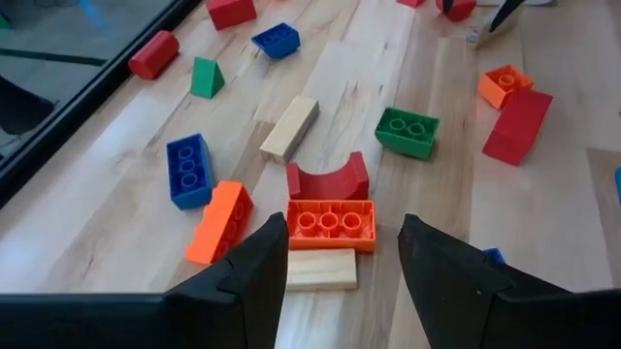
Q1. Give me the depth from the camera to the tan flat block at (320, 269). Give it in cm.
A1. 21.0 cm

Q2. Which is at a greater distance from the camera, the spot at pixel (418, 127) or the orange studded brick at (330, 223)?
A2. The spot at pixel (418, 127)

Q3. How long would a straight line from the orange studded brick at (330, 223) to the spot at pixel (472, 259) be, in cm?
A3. 15.9 cm

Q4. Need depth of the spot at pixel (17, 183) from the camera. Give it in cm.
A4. 29.7 cm

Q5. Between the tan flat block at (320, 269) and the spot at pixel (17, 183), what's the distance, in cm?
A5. 30.5 cm

